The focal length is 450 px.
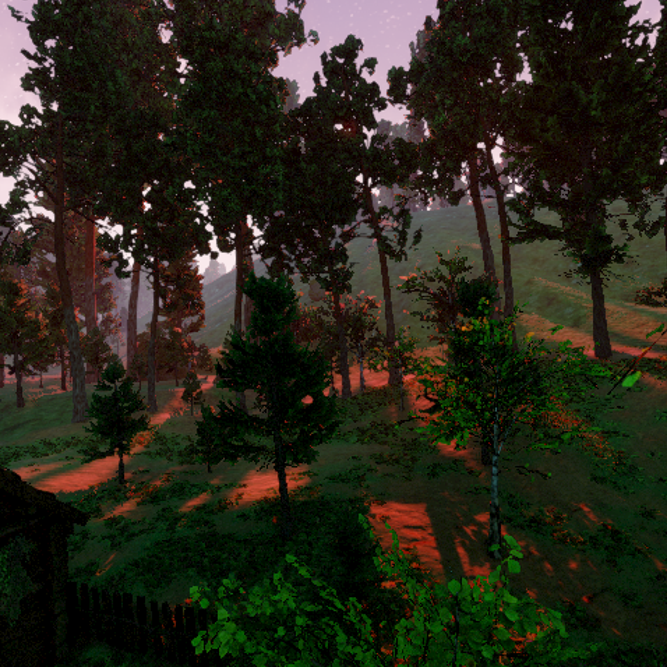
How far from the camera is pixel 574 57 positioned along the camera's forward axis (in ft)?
103

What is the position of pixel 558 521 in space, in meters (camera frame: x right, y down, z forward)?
(8.21, 6.82, 16.21)

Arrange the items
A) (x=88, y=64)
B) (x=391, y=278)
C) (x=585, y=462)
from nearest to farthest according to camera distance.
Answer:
1. (x=585, y=462)
2. (x=88, y=64)
3. (x=391, y=278)

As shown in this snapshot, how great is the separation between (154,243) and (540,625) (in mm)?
31680

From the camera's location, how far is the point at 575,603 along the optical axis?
1202 cm

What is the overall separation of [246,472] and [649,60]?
37933 mm

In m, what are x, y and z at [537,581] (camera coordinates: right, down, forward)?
(5.98, 7.22, 13.04)

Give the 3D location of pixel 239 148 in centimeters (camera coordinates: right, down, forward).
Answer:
(-691, -1364, 3283)

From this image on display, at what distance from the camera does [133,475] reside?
82.2 ft

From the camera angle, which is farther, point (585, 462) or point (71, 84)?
point (71, 84)

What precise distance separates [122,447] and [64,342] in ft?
97.2

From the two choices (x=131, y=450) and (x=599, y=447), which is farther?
(x=131, y=450)

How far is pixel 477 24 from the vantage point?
37.8 m

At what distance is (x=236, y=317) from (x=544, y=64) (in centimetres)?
2779

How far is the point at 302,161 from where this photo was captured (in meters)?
33.9

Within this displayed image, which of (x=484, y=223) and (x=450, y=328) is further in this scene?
(x=484, y=223)

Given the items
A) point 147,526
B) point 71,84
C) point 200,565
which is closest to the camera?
point 200,565

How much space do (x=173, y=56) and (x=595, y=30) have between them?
148ft

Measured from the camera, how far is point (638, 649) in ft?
34.5

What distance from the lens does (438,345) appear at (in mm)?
47310

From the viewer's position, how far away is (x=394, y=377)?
127 feet

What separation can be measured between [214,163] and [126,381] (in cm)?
1712

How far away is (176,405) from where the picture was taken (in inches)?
1528
